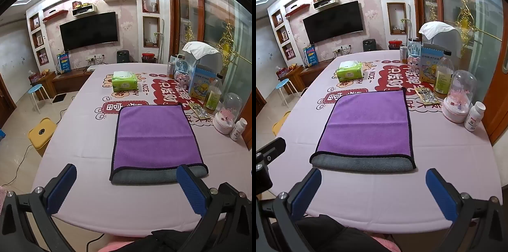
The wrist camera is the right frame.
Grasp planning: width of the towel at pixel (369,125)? 30.4 centimetres
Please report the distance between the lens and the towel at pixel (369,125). 40.7 centimetres
